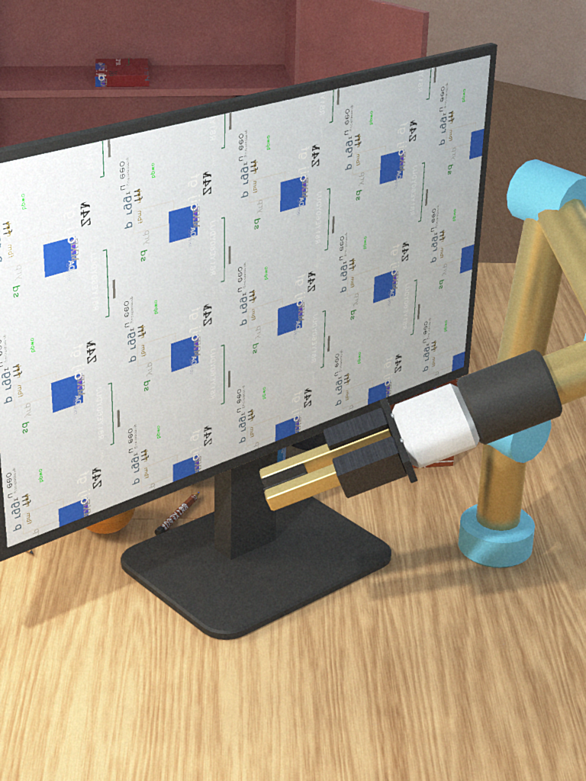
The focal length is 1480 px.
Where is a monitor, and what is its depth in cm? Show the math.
Pixel: (234, 316)
Edges: (248, 94), (248, 632)
Size in the image = 632 - 94 = 538 px
Real size: about 46.5 cm
Depth = focal length * real size / size in the image = 1480 * 46.5 / 538 = 127.9 cm
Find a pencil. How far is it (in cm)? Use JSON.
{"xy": [177, 514], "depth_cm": 146.5}
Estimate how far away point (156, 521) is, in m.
1.47
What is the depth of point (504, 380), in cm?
115.5
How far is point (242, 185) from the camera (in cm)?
121.4
